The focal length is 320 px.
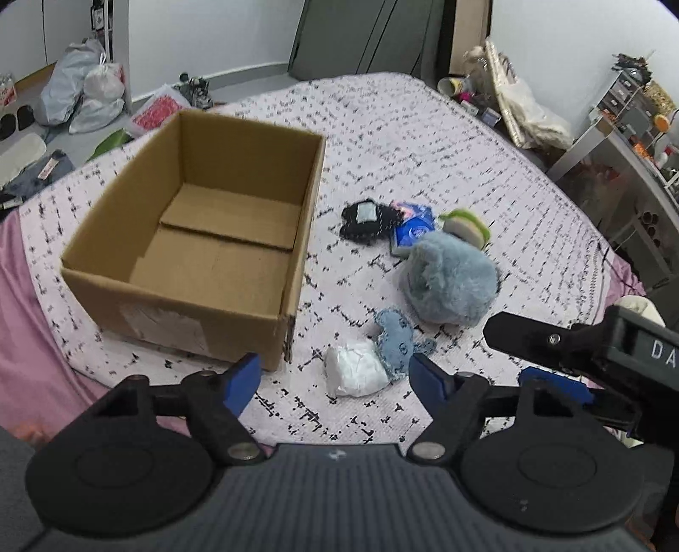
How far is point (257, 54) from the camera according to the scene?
1.247m

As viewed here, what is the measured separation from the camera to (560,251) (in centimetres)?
42.7

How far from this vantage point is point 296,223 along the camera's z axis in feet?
1.045

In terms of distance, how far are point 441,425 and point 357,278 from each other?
9.42 inches

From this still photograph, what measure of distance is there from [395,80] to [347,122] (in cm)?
29.5

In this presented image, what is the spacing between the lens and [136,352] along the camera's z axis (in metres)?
0.209

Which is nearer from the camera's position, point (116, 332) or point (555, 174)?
point (116, 332)

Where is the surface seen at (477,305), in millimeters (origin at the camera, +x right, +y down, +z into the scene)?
(116, 18, 243)

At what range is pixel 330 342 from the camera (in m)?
0.260

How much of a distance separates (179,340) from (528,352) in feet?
0.650

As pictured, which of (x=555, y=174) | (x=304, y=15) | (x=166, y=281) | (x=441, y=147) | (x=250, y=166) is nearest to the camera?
(x=166, y=281)

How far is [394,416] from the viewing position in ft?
0.778

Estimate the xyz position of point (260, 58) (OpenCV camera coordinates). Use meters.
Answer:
(-0.388, -1.145, 1.282)

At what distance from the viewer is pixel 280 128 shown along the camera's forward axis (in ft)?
0.867

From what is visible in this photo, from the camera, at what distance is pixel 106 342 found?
0.205 meters

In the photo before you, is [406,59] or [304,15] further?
[304,15]

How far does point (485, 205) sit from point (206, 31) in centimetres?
132.9

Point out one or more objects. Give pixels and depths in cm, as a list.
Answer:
- small denim toy (394, 339): 24.2 cm
- burger toy (464, 223): 27.2 cm
- bed (424, 140): 49.0 cm
- black pouch (364, 216): 33.1 cm
- cardboard box (203, 237): 28.3 cm
- big blue plush (449, 280): 23.8 cm
